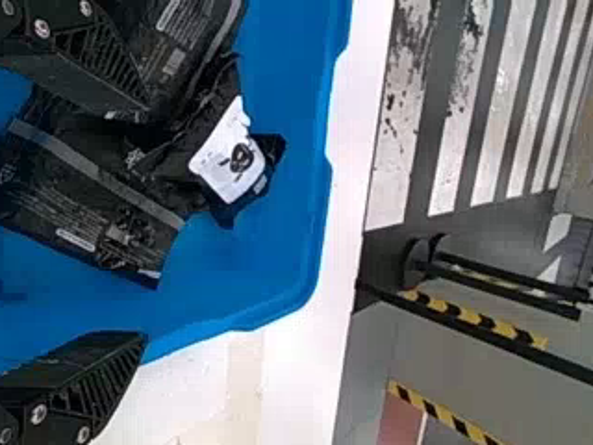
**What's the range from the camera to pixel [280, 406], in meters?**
Roughly 0.474 m.

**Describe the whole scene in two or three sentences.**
Black plastic packets, one with a large white patch, lie in a blue container on a pale surface, with dark gripper fingers reaching in from the left. To the right is a grey floor with broad white stripes. Black bars and yellow-and-black striped markings are also visible there.

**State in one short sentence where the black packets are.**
The black packets are in the blue container.

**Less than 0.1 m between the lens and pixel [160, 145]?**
Nope.

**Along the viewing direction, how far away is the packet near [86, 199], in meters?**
Roughly 0.230 m.

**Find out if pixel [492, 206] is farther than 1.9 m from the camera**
Yep.

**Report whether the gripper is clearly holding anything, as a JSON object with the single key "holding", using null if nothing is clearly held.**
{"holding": null}

